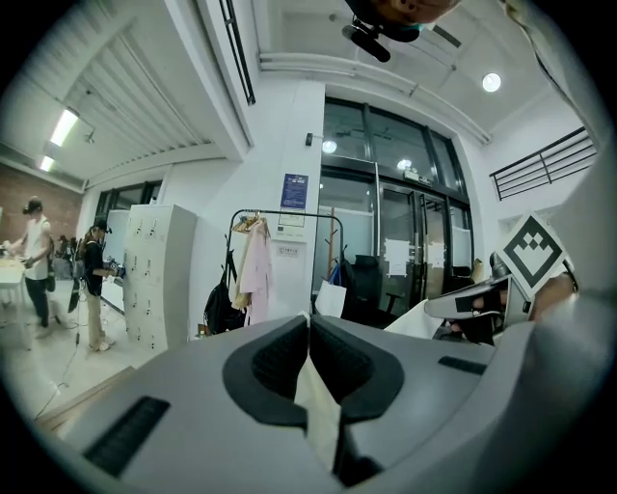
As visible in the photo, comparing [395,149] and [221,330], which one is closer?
[221,330]

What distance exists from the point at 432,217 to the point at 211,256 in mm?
3582

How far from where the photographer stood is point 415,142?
2488 mm

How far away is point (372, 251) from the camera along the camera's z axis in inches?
81.97

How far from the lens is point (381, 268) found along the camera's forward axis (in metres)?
2.005

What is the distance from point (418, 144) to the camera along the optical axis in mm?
2490

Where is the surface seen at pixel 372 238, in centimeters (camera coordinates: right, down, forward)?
(100.4, -8.9, 211.0)

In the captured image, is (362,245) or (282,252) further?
(362,245)

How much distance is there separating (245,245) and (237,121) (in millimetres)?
1521

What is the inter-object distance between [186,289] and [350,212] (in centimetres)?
251.6

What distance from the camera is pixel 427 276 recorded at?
80.35 inches

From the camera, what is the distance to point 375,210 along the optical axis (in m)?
2.096

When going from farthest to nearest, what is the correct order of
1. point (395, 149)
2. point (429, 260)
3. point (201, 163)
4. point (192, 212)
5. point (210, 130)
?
point (395, 149)
point (429, 260)
point (201, 163)
point (192, 212)
point (210, 130)

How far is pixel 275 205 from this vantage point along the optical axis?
1705 mm

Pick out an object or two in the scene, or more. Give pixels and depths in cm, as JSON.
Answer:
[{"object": "clothes rack", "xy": [256, 270], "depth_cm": 108.1}]

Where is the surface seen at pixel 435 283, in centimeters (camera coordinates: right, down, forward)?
(229.2, 68.9, 206.2)

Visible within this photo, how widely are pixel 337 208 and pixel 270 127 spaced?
1618 millimetres

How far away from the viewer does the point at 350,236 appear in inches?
82.86
